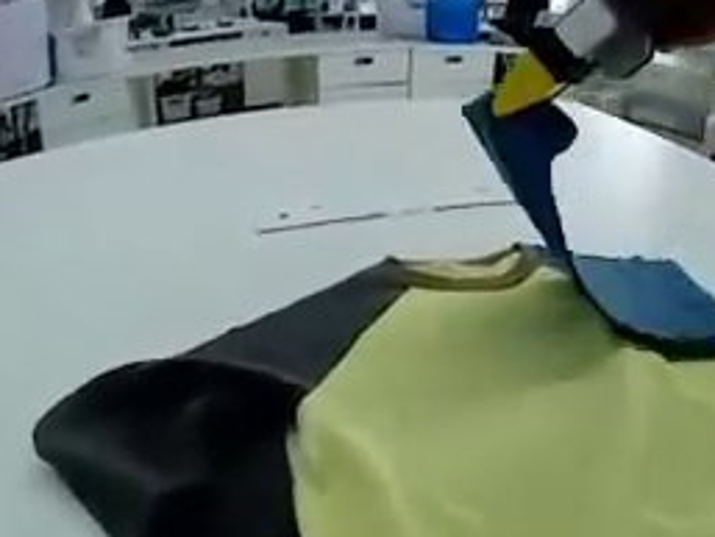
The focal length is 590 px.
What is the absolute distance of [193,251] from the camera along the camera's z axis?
1.780ft

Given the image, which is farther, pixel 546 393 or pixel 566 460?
pixel 546 393

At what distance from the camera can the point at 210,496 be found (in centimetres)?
25.8

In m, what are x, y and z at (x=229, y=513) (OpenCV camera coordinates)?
(-0.065, 0.113, 0.260)

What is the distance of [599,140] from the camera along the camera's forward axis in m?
0.918

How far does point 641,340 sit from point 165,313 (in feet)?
1.151

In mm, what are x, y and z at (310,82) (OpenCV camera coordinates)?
(-231, -834, 2546)

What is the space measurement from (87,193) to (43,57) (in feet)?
5.638

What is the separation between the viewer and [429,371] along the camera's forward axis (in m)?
0.348

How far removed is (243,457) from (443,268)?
0.241 metres

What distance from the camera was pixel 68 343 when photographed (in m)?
0.410

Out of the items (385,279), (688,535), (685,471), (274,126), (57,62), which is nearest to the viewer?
(688,535)

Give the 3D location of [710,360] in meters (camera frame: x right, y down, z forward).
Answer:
(0.236, 0.056, 0.341)

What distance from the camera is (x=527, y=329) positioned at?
0.384 metres

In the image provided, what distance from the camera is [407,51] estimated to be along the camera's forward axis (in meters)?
2.457

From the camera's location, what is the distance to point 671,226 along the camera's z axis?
58.3cm

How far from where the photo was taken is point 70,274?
0.521 metres

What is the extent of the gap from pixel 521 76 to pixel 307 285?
0.794 feet

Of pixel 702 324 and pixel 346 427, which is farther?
pixel 702 324

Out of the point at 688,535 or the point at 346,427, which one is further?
the point at 346,427

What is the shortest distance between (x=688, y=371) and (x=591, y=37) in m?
0.220

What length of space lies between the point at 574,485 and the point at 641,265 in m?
0.288

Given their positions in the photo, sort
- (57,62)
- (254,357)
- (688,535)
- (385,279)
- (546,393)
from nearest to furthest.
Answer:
(688,535), (546,393), (254,357), (385,279), (57,62)
